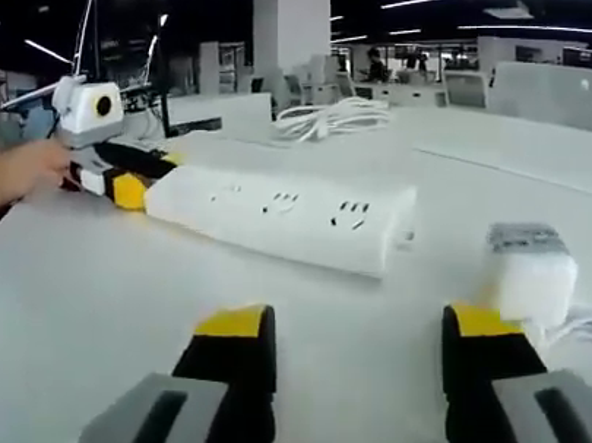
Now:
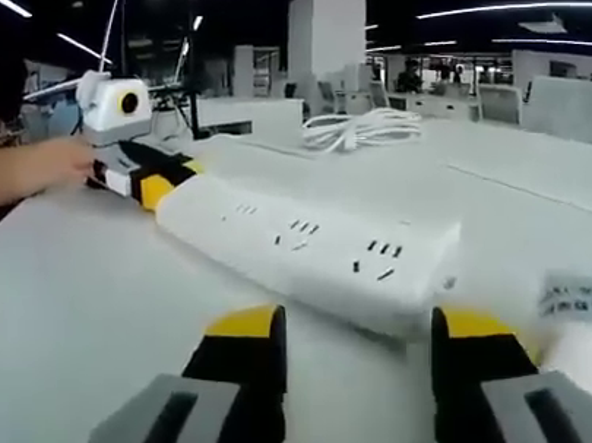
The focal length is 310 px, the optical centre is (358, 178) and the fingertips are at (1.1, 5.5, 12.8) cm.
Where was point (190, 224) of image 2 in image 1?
[180, 207]
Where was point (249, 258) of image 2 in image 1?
[238, 227]
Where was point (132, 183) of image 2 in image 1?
[105, 182]
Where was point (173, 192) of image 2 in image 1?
[157, 183]
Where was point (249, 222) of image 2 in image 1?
[237, 199]
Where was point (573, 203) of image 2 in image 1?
[534, 177]
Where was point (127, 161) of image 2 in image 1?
[101, 162]
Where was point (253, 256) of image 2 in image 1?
[242, 226]
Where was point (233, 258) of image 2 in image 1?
[224, 229]
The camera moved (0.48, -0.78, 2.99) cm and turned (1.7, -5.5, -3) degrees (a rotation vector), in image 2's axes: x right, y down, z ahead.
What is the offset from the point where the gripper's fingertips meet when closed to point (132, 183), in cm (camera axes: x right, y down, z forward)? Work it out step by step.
Match in image 1: (105, 182)
Lens distortion: too large to triangulate
Depth by eye: about 22.5 cm
Right of the camera: about -20.4 cm
Down from the camera: about 0.4 cm
From the fingertips = (right, down, depth) - fingertips = (-20.4, 0.4, 22.5) - (1.1, 5.5, 12.8) = (-21.5, -5.1, 9.7) cm
Is that point where the fingertips would close? no
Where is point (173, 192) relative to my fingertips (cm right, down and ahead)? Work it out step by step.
Match in image 1: (157, 183)
Lens distortion: too large to triangulate
Depth by eye: about 21.0 cm
Right of the camera: about -14.4 cm
Down from the camera: about 1.1 cm
From the fingertips = (right, down, depth) - fingertips = (-14.4, 1.1, 21.0) - (1.1, 5.5, 12.8) = (-15.5, -4.4, 8.2) cm
Is that point where the fingertips would close? no
